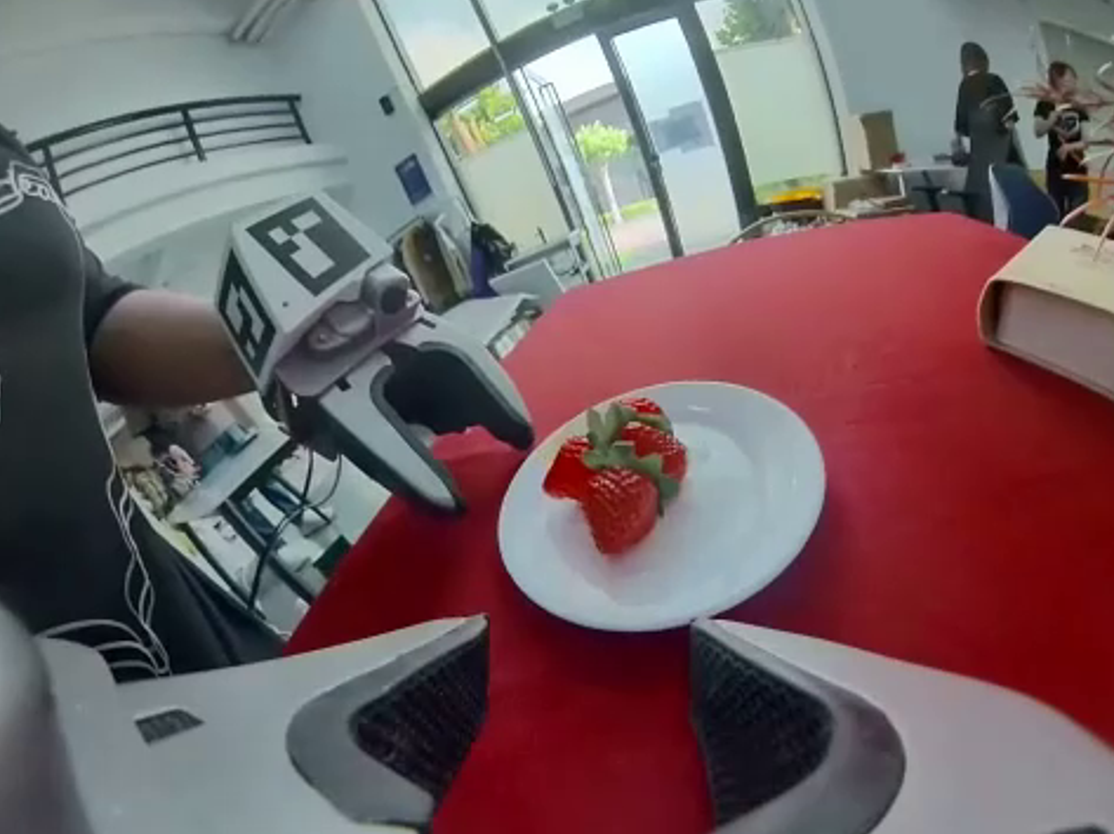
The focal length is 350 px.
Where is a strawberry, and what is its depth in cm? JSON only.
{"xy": [648, 441], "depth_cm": 16.9}
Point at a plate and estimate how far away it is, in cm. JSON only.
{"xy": [750, 502], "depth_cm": 14.3}
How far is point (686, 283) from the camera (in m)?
0.427
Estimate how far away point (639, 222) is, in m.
3.144
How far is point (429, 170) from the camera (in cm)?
282.6
